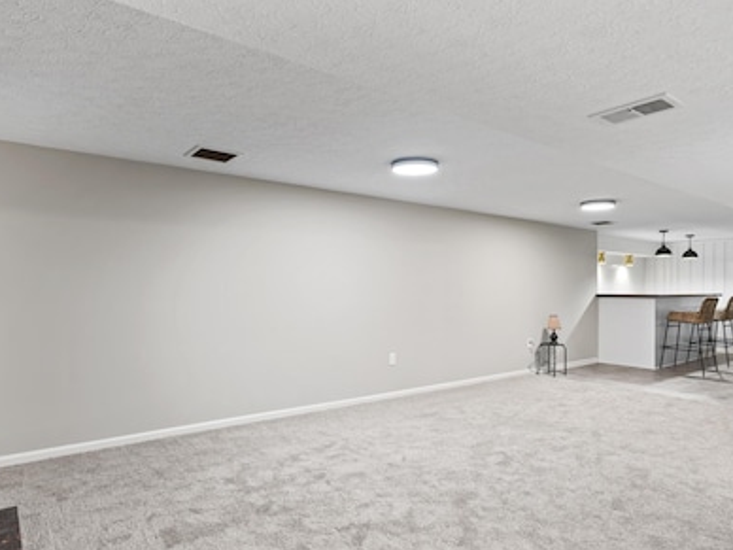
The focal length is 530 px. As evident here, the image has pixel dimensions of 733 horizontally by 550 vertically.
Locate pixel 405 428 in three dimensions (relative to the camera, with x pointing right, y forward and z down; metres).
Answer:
(0.34, 4.50, 1.31)

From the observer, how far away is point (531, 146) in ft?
12.0

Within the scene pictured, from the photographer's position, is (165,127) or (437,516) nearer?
(437,516)

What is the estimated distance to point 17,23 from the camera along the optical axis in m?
2.02

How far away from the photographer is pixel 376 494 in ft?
10.1

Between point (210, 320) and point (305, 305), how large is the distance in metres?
0.94

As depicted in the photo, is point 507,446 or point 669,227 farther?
point 669,227

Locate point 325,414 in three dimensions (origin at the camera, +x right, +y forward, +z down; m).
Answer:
(-0.37, 4.93, 1.31)

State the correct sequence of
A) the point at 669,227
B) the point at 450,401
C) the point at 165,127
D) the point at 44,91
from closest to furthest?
the point at 44,91, the point at 165,127, the point at 450,401, the point at 669,227

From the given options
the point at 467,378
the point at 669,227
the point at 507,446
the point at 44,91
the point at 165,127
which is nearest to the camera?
the point at 44,91

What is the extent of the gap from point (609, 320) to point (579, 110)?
6.76 m

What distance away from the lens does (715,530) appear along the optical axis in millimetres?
2583

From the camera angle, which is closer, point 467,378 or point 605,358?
point 467,378

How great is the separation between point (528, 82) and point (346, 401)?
13.0 ft

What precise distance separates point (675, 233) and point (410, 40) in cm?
850

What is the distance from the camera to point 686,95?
2.17m

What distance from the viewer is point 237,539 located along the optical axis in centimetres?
252

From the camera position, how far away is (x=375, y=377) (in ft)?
18.3

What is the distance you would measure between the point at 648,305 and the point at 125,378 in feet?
22.9

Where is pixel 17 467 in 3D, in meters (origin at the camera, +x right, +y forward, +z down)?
(-2.29, 3.50, 1.27)

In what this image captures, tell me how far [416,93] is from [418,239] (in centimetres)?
392

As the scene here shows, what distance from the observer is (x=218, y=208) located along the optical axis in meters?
4.51

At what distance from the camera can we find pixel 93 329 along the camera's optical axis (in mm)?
3907
